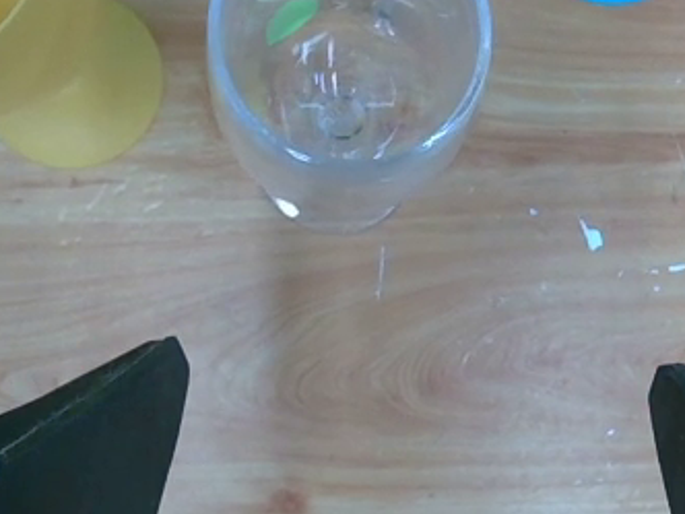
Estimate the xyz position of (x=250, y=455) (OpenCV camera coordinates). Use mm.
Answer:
(-38, 83, 340)

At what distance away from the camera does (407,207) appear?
1.127ft

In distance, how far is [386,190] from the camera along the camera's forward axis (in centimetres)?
18.5

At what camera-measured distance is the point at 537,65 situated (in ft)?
1.136

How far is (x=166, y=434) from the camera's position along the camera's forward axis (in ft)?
0.474

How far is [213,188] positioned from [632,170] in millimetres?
181

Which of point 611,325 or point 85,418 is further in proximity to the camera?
point 611,325

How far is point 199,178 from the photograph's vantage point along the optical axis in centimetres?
34.2

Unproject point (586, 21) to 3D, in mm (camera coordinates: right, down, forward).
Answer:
(107, -103, 347)

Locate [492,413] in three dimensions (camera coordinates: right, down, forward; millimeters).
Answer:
(65, 68, 343)

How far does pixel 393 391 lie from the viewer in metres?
0.342

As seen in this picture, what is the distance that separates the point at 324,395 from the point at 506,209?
0.364 feet

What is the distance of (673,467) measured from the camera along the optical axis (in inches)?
5.19

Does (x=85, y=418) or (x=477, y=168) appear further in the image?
(x=477, y=168)

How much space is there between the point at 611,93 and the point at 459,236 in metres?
0.093

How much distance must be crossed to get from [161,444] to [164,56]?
0.770 feet

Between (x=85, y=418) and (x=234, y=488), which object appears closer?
(x=85, y=418)

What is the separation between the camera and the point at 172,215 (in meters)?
0.341

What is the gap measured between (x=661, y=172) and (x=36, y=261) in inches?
10.56

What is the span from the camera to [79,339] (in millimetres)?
339

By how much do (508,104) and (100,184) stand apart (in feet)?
0.573

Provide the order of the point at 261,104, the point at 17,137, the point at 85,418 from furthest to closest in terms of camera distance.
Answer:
the point at 17,137 → the point at 261,104 → the point at 85,418

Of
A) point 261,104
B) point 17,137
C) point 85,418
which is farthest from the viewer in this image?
point 17,137
